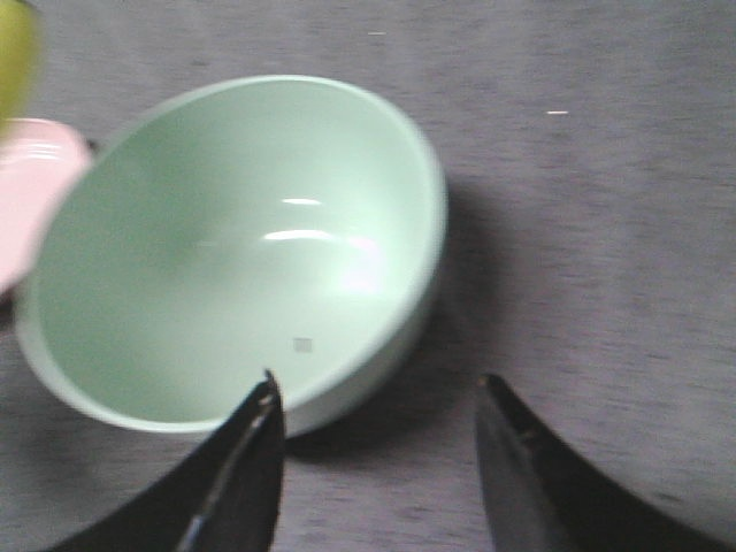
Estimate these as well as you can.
Give me the direct distance from the bowl at (231, 253) to point (127, 533).
Answer:
0.284 metres
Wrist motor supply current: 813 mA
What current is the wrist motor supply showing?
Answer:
813 mA
Range to point (127, 533)?
Answer:
0.067 metres
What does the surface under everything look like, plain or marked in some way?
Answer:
Mottled, with small pale flecks
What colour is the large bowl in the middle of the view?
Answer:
The bowl is a pale mint green.
What's the camera depth reading for point (598, 229)?
Answer:
0.323 metres
Depth estimate for the bowl at (231, 253), please.
Answer:
0.342 metres
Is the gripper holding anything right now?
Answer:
No, there is nothing held between its two dark fingers.
